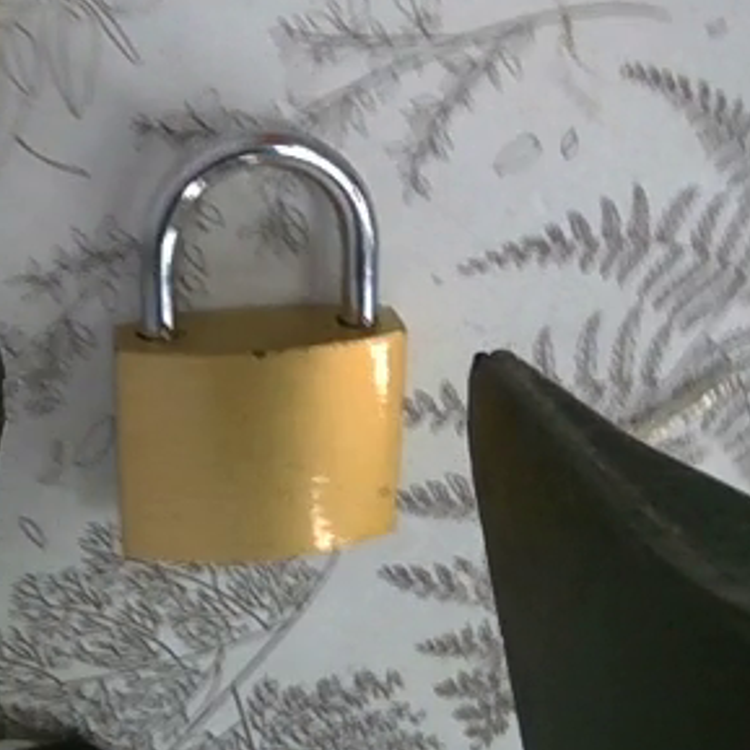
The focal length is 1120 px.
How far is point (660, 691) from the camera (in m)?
0.08
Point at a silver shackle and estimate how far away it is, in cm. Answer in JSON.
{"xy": [281, 149], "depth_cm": 18.1}
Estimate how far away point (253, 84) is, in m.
0.18
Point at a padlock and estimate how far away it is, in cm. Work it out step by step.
Pixel: (258, 387)
Opposite edges: (260, 133), (260, 559)
Size in the image = 559 − 133 = 426 px
Real size ≈ 7.0 cm
Depth = focal length × real size ÷ size in the image = 1120 × 7.0 ÷ 426 = 18.4 cm
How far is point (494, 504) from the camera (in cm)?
13.6
